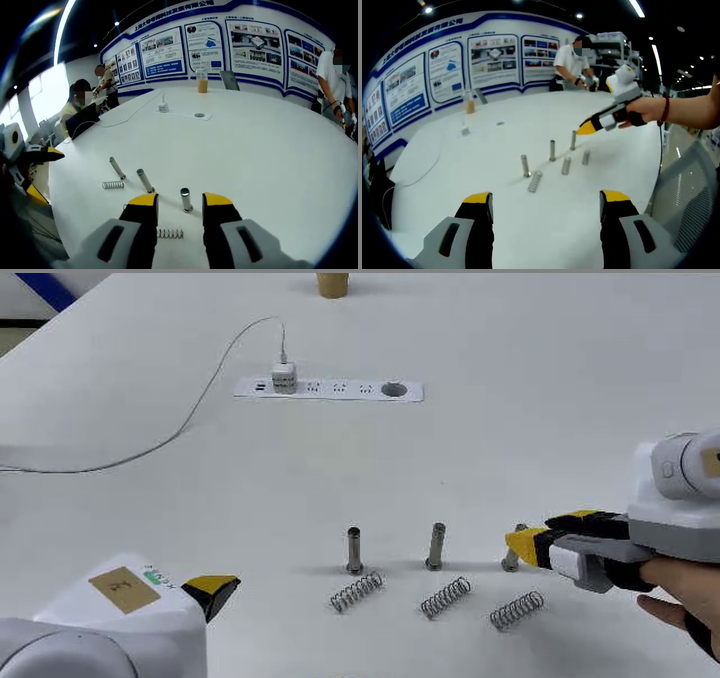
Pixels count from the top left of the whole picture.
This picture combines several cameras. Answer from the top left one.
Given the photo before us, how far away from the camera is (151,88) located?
2.734m

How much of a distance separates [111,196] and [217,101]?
62.7 centimetres

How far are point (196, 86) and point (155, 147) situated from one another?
7.013 feet

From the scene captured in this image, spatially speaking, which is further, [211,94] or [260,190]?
[211,94]

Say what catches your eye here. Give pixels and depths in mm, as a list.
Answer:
- spring (169, 233): 128 mm

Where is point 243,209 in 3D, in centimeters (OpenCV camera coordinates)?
(10.0, 11.5, 14.6)

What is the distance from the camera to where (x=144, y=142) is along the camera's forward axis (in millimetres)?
342

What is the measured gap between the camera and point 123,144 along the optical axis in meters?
0.345

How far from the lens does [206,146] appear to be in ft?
0.972

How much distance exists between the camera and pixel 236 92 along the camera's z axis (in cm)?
76.8

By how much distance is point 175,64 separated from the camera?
2.060 m

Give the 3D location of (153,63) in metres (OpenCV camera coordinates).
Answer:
(-0.648, -1.725, 2.261)

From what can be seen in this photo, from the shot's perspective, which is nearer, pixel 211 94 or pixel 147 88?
pixel 211 94

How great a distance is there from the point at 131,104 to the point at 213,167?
718 mm

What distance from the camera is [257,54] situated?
3.965ft

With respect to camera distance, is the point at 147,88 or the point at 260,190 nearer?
the point at 260,190

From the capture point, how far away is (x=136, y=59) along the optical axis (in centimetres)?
237.4

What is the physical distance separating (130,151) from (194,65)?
7.049ft
